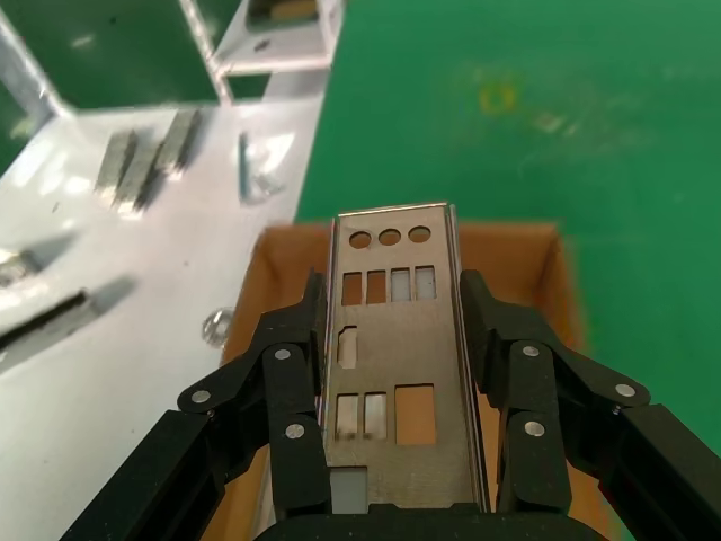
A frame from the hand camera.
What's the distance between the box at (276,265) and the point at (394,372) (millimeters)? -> About 192 millimeters apart.
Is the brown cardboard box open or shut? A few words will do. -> Open at the top
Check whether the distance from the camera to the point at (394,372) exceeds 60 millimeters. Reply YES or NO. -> YES
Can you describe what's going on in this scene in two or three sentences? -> A black two-fingered gripper holds a flat metal piece with round and rectangular cutouts above an open brown cardboard box. To the left is a shiny white surface with several small metal parts lying on it. The area to the right is a worn green surface with a faint yellow mark.
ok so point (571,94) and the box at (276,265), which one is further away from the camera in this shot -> That's point (571,94).
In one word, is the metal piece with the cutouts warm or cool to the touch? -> Unknown
